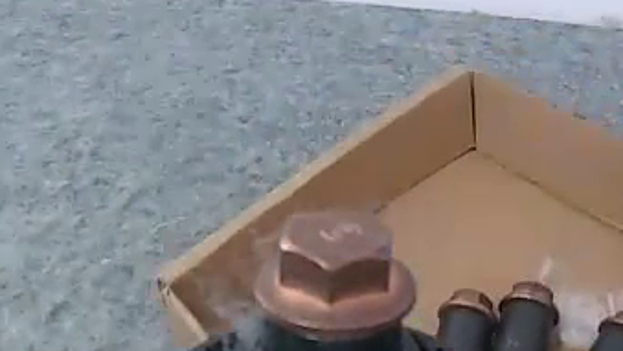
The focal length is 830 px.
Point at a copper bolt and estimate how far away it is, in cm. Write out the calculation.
Pixel: (335, 282)
Opposite edges: (260, 275), (410, 275)
Span in pixels = 410 - 260 = 150 px
Actual span ≈ 2.0 cm
Distance = focal length * actual span / span in pixels = 830 * 2.0 / 150 = 11.1 cm
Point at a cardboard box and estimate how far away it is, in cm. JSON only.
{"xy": [489, 181], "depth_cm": 33.7}
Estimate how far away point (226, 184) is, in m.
0.355
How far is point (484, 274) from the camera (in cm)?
30.7
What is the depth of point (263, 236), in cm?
28.7
